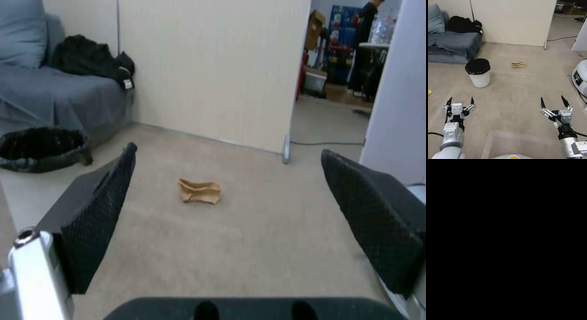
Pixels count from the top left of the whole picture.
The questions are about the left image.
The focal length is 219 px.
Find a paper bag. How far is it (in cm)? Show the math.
Pixel: (200, 191)
Endpoints: (179, 189), (220, 194)
Size in pixels = sqrt((220 - 179)^2 + (194 - 189)^2) = 41 px
Real size: about 18.5 cm
Depth = focal length * real size / size in pixels = 219 * 18.5 / 41 = 98.8 cm
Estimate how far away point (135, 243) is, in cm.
75.3
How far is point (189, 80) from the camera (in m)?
1.590
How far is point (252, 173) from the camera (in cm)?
128.1
